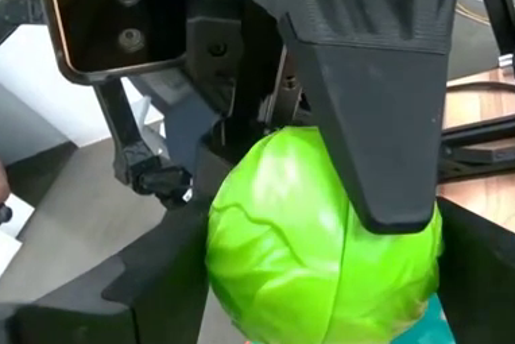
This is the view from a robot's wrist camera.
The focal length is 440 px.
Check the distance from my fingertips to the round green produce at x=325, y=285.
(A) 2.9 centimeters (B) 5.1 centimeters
(A) 2.9 centimeters
